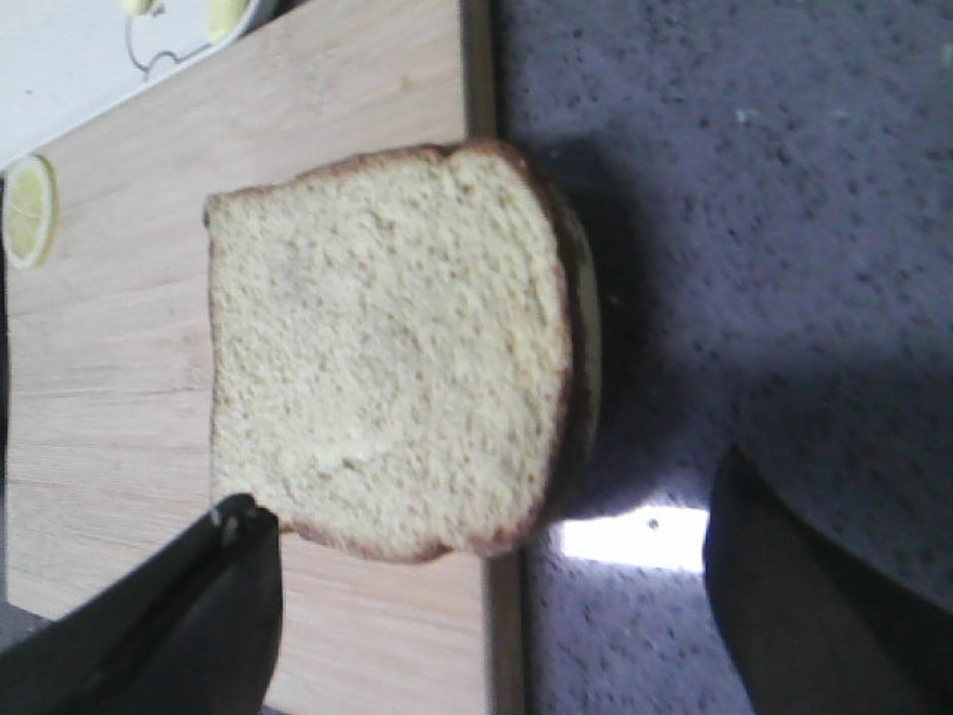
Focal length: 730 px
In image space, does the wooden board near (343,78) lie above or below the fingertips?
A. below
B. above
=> B
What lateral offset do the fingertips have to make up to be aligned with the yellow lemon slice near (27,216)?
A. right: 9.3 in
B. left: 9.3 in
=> B
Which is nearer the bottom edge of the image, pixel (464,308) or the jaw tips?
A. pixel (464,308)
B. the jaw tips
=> B
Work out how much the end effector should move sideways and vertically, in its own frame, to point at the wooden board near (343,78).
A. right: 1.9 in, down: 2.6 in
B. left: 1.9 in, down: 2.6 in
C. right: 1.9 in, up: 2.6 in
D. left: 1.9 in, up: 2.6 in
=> D
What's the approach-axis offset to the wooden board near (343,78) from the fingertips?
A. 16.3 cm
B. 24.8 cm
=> A
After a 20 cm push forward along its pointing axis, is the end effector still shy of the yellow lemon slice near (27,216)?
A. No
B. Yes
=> B
